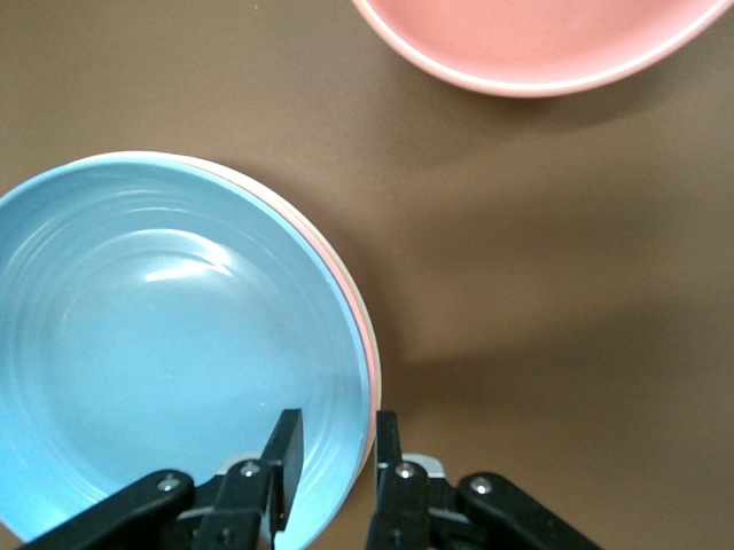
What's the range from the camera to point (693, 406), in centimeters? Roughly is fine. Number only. 20
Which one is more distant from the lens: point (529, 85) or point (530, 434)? point (530, 434)
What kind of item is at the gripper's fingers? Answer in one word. plate
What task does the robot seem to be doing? stacking plates
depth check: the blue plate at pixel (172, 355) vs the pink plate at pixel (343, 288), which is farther blue plate
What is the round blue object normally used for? serving food
